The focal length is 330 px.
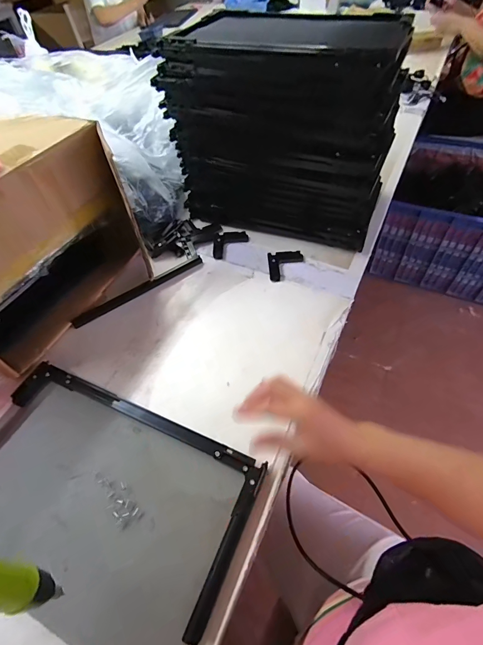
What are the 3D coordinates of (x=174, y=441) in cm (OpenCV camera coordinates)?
(-9.5, 16.9, 46.8)

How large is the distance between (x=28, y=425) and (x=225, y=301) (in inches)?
14.76

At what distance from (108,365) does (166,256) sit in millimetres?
283

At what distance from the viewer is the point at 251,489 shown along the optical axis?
0.424m

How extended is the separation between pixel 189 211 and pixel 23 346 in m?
0.457

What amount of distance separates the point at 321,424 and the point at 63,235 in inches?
19.57

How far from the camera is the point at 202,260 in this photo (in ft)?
2.303

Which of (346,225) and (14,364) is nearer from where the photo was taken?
(14,364)

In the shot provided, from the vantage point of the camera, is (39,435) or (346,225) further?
(346,225)

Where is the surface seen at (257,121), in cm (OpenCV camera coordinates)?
(3.0, -36.7, 60.1)

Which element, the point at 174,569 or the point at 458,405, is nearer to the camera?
the point at 174,569

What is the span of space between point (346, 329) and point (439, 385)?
408 millimetres

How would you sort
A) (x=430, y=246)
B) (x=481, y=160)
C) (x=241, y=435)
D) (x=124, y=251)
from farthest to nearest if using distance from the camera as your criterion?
(x=481, y=160) > (x=430, y=246) > (x=124, y=251) > (x=241, y=435)

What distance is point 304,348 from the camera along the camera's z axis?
56.2 centimetres

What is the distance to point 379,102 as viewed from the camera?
0.508 m

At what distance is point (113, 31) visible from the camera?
2124mm

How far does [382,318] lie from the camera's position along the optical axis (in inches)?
56.40

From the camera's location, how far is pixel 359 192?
614 millimetres

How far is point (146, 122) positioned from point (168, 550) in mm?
781

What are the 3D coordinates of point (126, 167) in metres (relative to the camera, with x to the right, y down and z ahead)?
(-0.240, -0.321, 0.684)

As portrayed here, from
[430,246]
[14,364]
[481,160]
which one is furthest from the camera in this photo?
[481,160]

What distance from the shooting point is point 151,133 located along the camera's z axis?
0.729 metres

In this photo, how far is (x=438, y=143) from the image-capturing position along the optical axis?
5.492 feet
